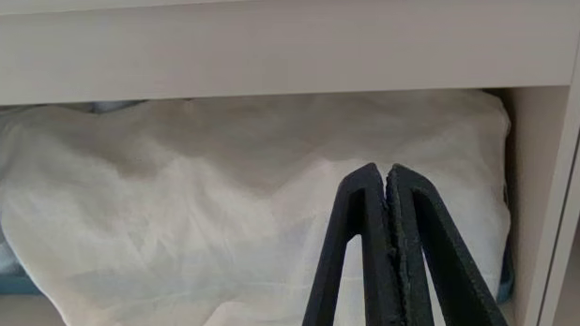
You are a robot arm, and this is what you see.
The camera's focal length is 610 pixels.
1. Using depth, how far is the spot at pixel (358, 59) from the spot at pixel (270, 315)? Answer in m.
My estimate is 0.418 metres.
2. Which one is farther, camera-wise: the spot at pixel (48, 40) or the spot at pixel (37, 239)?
That would be the spot at pixel (37, 239).
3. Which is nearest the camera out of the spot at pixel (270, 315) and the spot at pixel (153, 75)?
Pretty sure it's the spot at pixel (153, 75).
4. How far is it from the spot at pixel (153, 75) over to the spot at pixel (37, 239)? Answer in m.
About 0.423 metres.
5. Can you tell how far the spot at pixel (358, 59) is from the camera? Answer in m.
I'd estimate 0.516 metres.
